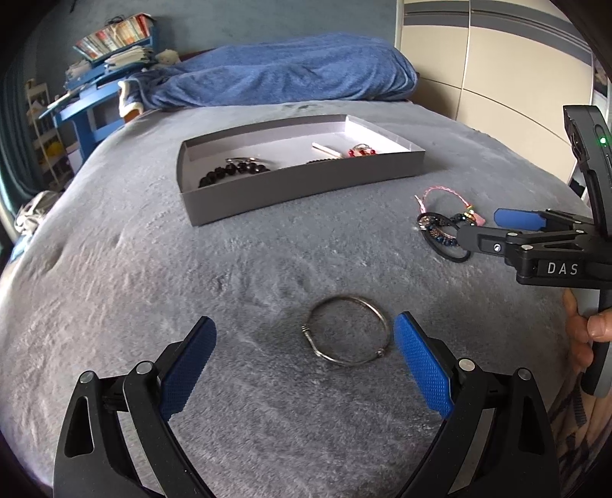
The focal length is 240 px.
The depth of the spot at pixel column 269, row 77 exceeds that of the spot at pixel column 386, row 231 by 587 millimetres.
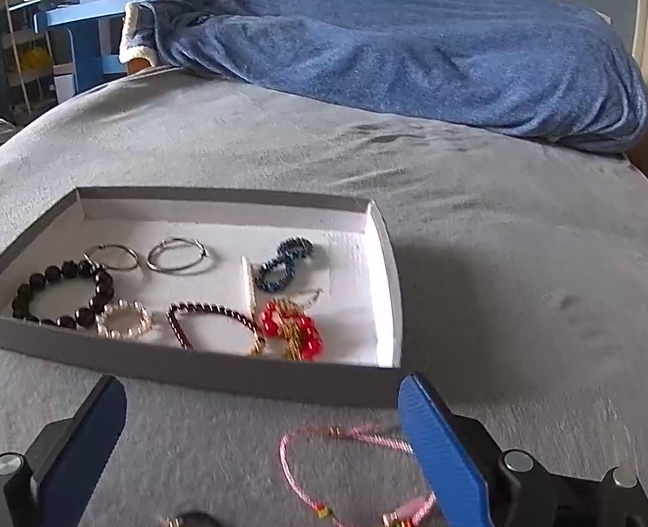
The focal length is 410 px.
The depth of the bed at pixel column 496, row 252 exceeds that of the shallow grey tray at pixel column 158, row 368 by 178 millimetres.
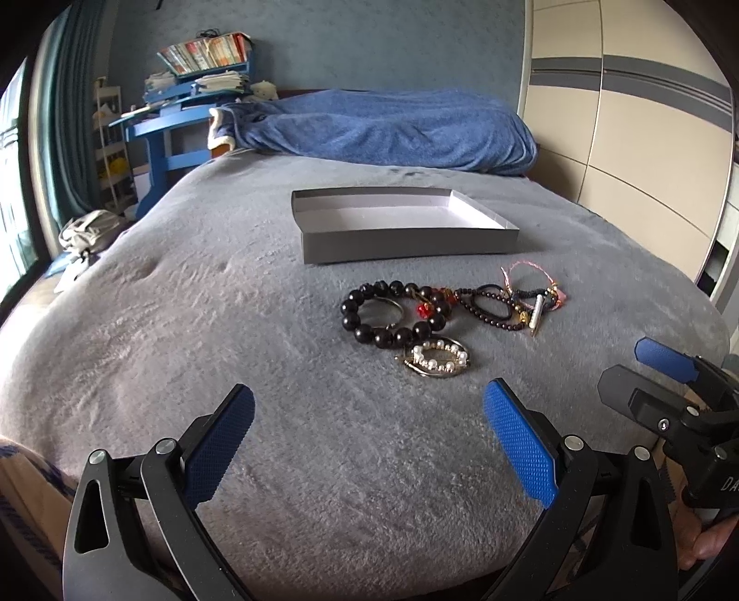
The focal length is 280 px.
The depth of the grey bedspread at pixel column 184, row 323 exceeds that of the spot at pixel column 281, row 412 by 51 millimetres.
